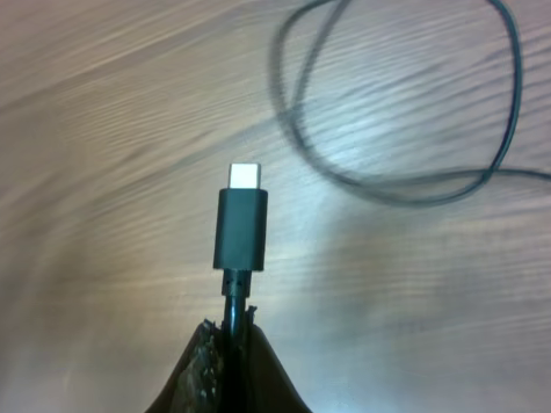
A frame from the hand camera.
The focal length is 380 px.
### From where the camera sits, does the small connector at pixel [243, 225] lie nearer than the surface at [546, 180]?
yes

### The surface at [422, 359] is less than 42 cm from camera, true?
yes

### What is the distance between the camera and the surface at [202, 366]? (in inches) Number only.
2.6

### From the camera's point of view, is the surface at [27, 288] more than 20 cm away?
yes

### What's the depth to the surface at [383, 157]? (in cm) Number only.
31.5

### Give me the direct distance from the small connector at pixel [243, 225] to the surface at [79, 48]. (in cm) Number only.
37.6

